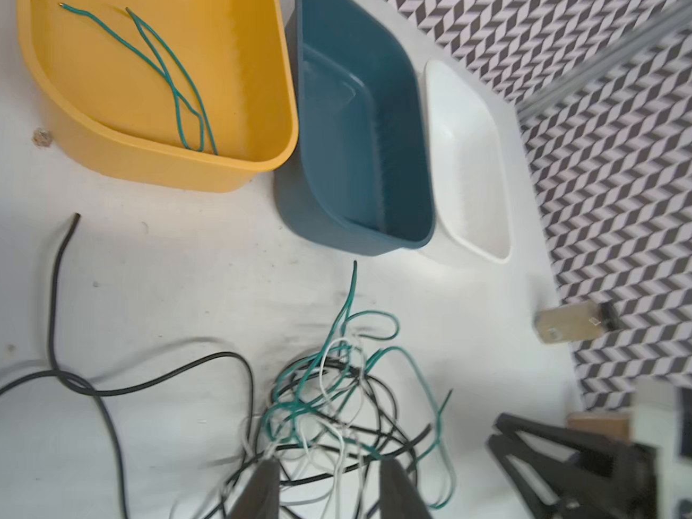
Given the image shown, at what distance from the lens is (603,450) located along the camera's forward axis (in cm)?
26.1

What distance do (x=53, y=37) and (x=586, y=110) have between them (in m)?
0.89

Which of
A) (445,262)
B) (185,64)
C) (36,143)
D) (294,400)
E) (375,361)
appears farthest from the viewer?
(445,262)

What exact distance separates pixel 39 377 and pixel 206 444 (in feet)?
0.35

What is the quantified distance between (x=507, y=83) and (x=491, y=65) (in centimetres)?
7.0

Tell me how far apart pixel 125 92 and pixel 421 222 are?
0.28 metres

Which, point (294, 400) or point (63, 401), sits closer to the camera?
point (63, 401)

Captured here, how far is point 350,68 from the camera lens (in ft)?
1.49

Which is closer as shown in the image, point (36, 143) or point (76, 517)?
point (76, 517)

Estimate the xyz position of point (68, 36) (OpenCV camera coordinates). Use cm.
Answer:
(-20.4, -15.2, 25.2)

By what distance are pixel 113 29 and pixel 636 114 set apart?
85.1cm

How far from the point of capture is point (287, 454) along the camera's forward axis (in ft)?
0.90

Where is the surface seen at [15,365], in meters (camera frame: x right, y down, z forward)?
(-0.181, 0.055, 0.179)

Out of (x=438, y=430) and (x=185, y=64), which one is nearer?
(x=185, y=64)

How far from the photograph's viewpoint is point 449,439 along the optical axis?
40.4 cm

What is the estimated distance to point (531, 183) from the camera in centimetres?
80.4

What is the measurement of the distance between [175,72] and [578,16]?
2.367 feet

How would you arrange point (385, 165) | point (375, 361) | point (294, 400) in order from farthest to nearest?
point (385, 165) > point (375, 361) > point (294, 400)

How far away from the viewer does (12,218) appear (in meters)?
0.20

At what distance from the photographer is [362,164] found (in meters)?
0.43

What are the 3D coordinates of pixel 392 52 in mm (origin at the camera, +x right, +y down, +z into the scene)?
(55, -227, 434)

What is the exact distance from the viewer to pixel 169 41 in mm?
306

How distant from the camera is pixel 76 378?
0.20 metres
